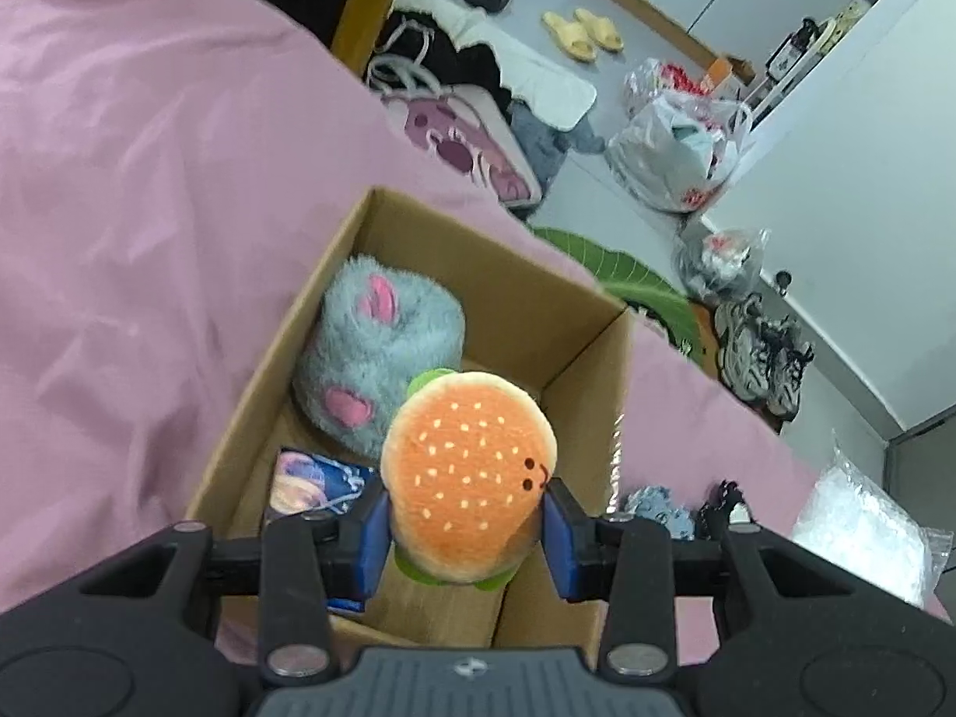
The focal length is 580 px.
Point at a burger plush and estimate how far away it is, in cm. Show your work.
Position in the image: (467, 460)
Endpoints: (465, 584), (471, 371)
Size in pixels = √((471 − 465)² + (584 − 371)²) = 213 px
True size ≈ 5.0 cm
Depth = focal length × true size / size in pixels = 580 × 5.0 / 213 = 13.6 cm
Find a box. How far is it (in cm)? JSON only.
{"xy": [558, 337], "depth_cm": 31.1}
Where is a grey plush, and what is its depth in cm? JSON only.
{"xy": [368, 344], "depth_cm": 24.2}
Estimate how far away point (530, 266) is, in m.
0.281
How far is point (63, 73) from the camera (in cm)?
31.0
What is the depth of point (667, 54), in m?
1.826
